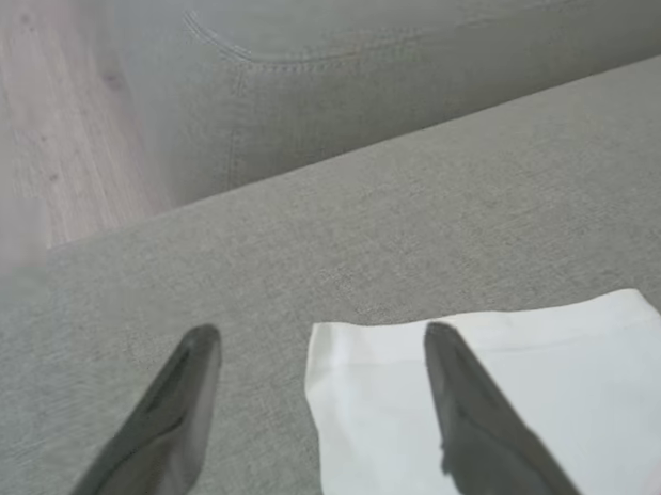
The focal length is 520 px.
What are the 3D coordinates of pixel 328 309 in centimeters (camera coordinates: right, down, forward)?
(-0.1, 2.5, 20.5)

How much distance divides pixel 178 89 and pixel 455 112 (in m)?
0.201

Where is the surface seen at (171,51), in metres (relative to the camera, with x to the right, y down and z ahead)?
(-0.113, -0.138, 0.380)

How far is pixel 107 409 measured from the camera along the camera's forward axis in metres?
0.178

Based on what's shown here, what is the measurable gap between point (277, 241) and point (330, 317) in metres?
0.047

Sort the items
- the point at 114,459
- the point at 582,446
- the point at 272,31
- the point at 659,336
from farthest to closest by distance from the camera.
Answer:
the point at 272,31
the point at 659,336
the point at 582,446
the point at 114,459

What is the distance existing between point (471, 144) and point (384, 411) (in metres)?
0.158

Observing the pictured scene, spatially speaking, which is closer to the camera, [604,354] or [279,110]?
[604,354]

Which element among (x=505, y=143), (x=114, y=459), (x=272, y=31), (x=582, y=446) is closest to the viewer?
(x=114, y=459)

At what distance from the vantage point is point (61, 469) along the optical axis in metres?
0.165

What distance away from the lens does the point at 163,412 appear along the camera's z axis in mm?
79

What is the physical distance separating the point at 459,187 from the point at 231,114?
18.0 cm

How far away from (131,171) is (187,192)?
12.59 inches

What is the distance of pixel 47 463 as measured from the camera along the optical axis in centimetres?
16.6

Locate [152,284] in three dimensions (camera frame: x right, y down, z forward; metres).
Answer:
(-0.074, 0.015, 0.216)

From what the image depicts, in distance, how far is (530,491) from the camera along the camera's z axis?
67 millimetres

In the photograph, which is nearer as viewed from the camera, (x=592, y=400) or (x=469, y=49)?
(x=592, y=400)

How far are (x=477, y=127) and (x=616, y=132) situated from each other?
7.1 cm

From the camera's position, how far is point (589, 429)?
175 mm

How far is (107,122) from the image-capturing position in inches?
29.05

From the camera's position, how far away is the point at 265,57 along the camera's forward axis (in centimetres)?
34.9

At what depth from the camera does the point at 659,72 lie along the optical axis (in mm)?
324

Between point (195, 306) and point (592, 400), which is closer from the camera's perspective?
point (592, 400)
